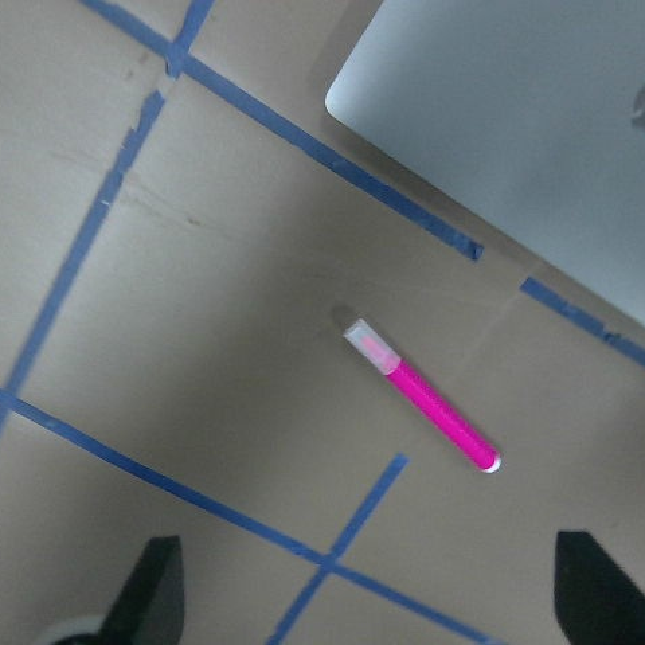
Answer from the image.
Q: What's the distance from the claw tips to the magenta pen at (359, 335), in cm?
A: It measures 24.4 cm.
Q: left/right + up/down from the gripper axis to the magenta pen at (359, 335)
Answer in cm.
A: Move 1.5 cm to the right and 2.5 cm up.
